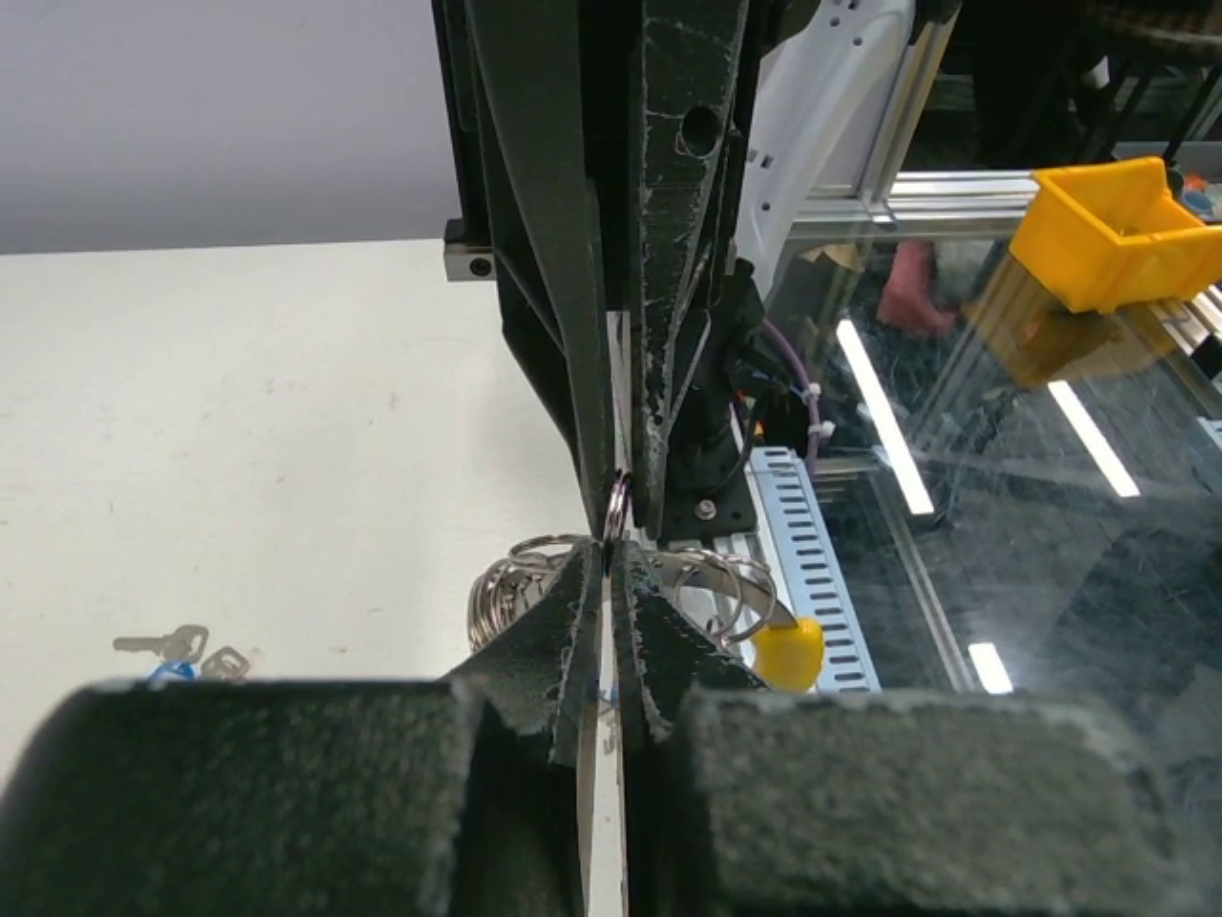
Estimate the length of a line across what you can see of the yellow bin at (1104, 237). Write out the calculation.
True size ≈ 12.9 cm
Edges: (1107, 164), (1123, 303)
Size in pixels = √((1123 − 1107)² + (303 − 164)²) = 140 px
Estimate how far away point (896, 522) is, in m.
0.517
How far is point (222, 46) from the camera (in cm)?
59.6
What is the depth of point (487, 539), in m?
0.490
